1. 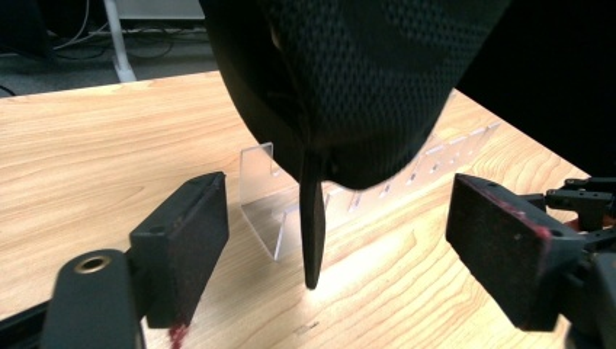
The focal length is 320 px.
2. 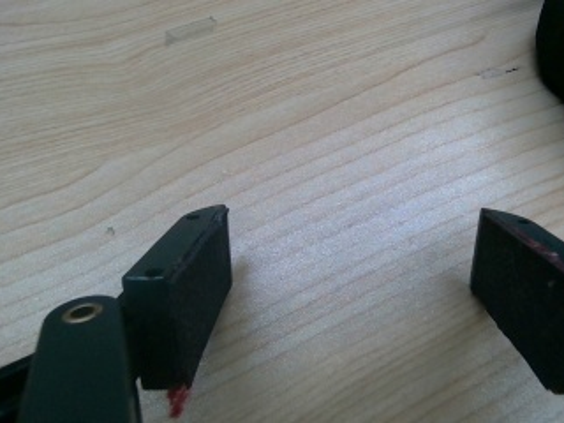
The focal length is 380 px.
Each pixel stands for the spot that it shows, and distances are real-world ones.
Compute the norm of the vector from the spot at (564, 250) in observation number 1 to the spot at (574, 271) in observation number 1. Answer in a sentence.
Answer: distance from the spot at (564, 250) in observation number 1 to the spot at (574, 271) in observation number 1 is roughly 5 mm
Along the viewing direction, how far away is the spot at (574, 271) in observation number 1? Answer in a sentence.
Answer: In camera coordinates, the spot at (574, 271) in observation number 1 has a depth of 66 mm.
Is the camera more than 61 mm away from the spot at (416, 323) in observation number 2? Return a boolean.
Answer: True
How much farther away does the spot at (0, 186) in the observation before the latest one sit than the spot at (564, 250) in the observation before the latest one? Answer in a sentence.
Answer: The offset in depth of the spot at (0, 186) in the observation before the latest one relative to the spot at (564, 250) in the observation before the latest one is 190 mm.
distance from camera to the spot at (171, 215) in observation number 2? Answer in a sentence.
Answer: Measured from the camera, the spot at (171, 215) in observation number 2 is 164 mm away.
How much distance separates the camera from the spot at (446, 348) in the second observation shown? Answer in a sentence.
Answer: The distance from the camera to the spot at (446, 348) in the second observation shown is 140 mm.
